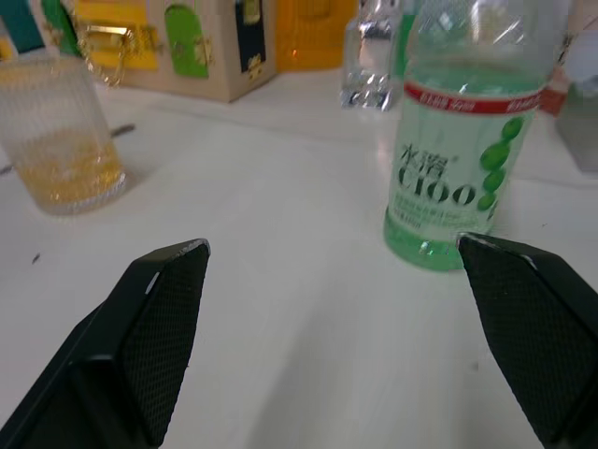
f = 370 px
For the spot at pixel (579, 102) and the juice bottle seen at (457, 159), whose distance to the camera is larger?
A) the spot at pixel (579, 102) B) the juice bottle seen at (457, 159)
A)
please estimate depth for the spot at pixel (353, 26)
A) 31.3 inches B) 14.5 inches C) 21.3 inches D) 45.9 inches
B)
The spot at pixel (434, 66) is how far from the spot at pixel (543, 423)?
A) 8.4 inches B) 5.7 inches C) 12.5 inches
B)
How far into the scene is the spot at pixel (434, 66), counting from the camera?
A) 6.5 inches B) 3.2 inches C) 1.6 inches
A)
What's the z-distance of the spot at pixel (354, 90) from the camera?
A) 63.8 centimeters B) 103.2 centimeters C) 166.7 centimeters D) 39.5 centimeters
D)
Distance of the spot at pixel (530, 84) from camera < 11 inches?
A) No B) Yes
B)
